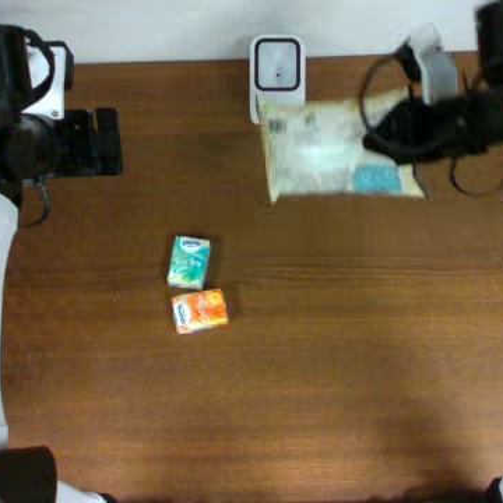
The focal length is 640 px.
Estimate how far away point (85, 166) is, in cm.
62.9
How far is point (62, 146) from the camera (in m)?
0.604
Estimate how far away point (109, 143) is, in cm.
64.4
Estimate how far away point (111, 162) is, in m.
0.648
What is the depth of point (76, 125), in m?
0.621
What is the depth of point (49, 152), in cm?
57.3
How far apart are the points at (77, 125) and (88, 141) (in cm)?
1.9
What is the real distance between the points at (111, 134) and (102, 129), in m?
0.013
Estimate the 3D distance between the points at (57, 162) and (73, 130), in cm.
3.9
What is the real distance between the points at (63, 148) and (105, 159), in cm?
4.9
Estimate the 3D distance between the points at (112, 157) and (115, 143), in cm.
1.4
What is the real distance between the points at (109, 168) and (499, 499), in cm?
54.6
